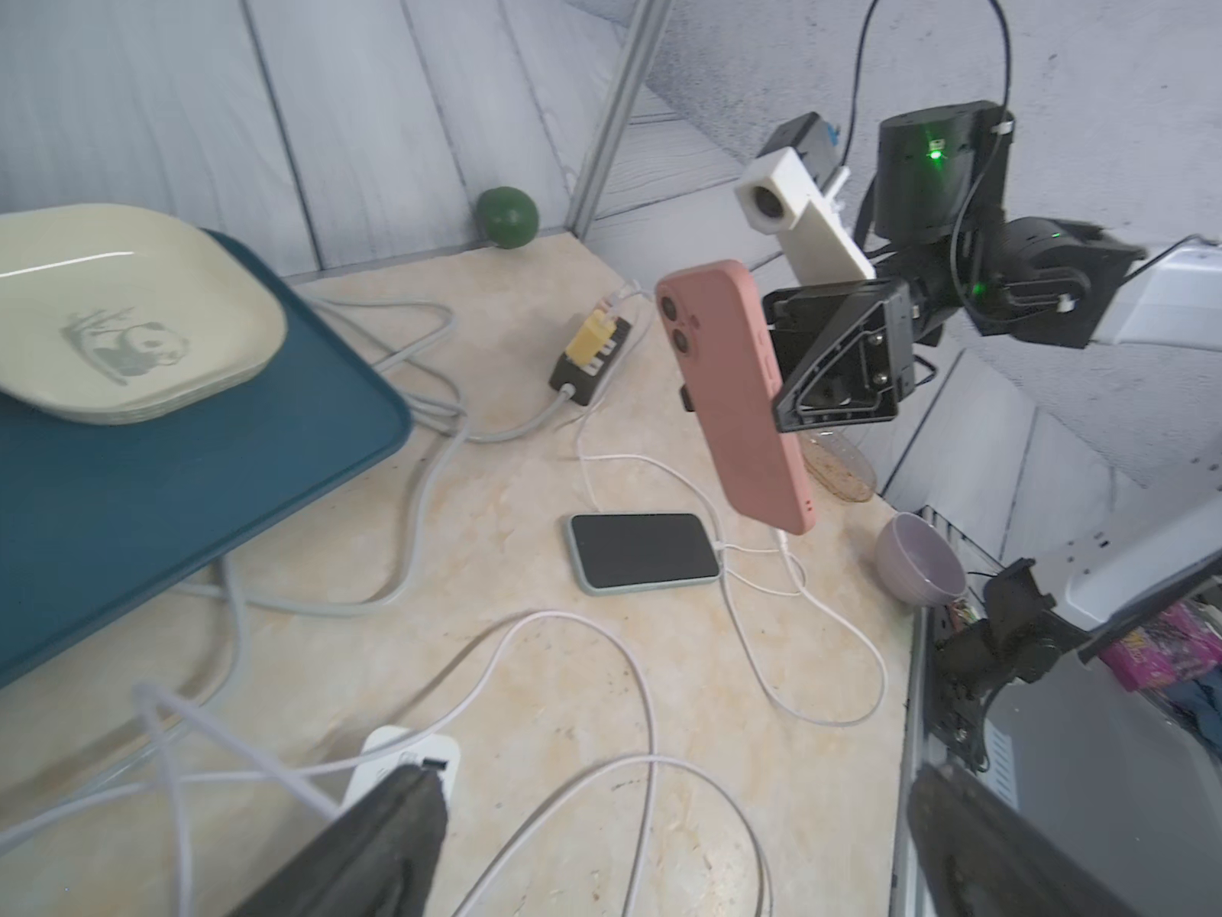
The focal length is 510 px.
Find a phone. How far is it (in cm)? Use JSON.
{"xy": [708, 300], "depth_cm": 24.7}
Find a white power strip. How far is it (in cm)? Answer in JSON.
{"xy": [433, 750], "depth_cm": 27.3}
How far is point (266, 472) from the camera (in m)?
0.328
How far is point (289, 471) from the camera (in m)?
0.336
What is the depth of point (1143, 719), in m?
0.727
